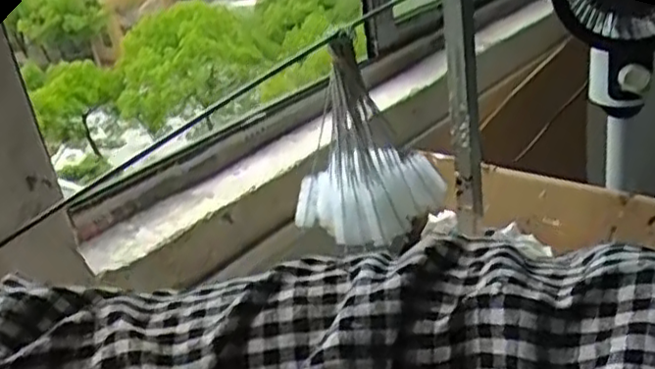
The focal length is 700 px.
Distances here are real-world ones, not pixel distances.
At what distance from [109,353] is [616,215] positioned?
747 millimetres

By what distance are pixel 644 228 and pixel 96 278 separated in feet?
2.071

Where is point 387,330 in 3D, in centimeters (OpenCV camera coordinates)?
(2.1, 5.1, 24.5)

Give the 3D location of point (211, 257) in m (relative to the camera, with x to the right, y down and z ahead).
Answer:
(-0.138, 0.087, 0.831)

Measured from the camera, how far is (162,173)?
2.727 feet

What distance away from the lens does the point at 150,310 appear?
277 mm

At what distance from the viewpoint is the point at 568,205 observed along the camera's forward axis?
897mm

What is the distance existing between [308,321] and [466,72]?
22.08 inches

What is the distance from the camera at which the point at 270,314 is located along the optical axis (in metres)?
0.262

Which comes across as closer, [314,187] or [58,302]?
[58,302]

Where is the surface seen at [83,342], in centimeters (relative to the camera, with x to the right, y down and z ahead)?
(-9.1, 5.9, 26.3)

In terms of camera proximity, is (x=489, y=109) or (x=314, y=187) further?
(x=489, y=109)

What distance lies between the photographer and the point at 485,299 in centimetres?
24.4

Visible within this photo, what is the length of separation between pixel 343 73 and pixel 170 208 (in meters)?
0.317

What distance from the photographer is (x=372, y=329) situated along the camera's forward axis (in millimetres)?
244

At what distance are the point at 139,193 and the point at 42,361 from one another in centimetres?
57.8

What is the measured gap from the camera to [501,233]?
887mm

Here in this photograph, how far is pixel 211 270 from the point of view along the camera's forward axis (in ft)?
2.772

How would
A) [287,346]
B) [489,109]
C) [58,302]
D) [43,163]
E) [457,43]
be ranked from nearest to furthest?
1. [287,346]
2. [58,302]
3. [43,163]
4. [457,43]
5. [489,109]

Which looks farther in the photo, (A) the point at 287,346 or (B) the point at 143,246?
(B) the point at 143,246

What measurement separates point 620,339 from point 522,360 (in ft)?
0.103

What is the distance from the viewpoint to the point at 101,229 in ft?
2.568

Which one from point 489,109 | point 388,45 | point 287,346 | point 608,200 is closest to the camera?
point 287,346
